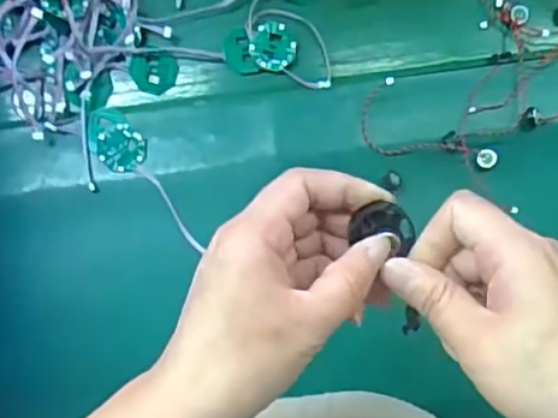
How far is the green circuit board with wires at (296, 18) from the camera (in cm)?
53.2
